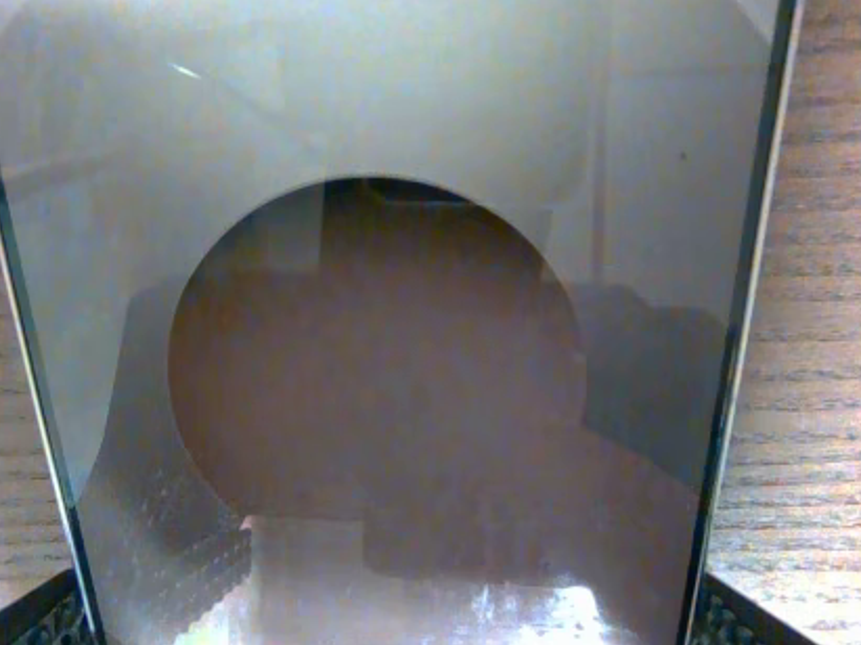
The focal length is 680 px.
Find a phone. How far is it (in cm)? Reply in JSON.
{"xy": [378, 214], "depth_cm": 7.5}
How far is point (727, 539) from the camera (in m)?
0.092
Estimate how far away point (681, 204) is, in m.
0.075
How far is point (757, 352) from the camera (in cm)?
8.2
